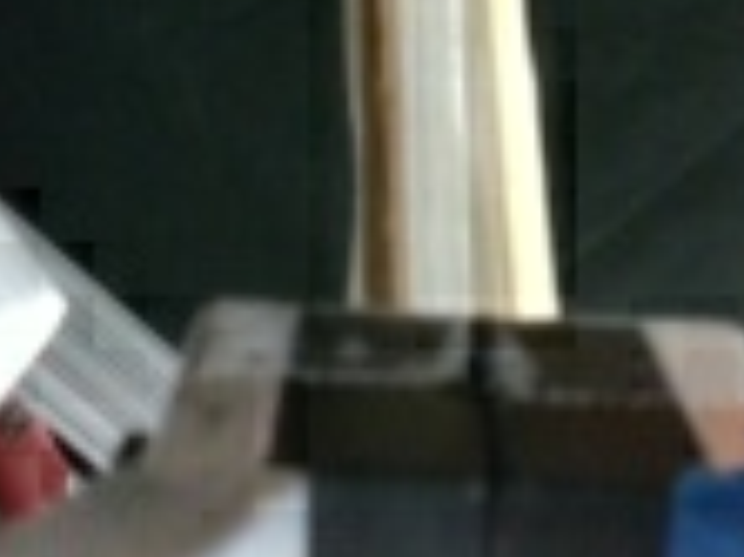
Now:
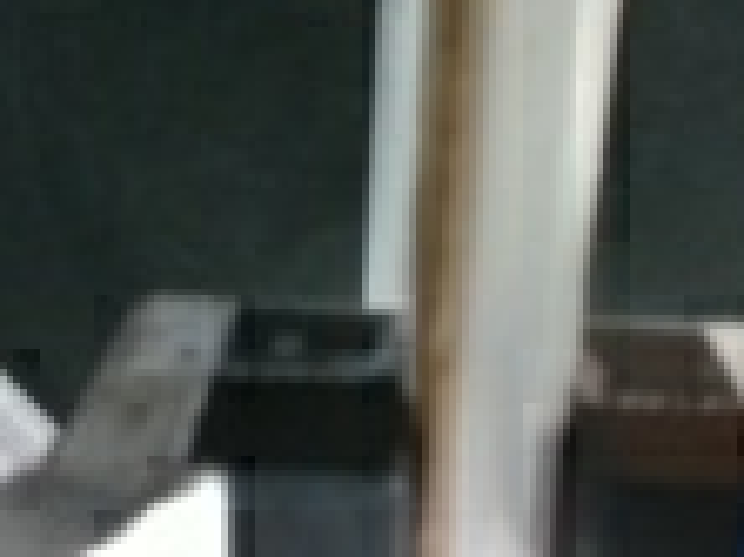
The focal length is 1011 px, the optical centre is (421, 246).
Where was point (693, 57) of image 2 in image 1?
out of view
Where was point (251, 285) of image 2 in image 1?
hidden
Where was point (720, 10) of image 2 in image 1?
out of view
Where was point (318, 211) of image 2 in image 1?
hidden
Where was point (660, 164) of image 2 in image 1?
out of view
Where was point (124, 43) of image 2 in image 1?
[280, 37]
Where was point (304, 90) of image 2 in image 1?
hidden
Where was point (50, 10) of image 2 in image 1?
[209, 13]
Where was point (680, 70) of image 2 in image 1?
out of view
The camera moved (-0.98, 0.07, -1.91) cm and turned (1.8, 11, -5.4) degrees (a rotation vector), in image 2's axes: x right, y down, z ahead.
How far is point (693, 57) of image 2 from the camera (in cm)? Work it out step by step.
In image 1: out of view, so can't triangulate
Depth ≈ 46.7 cm
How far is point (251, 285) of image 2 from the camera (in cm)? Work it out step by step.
In image 1: hidden, so can't triangulate
Depth ≈ 57.5 cm
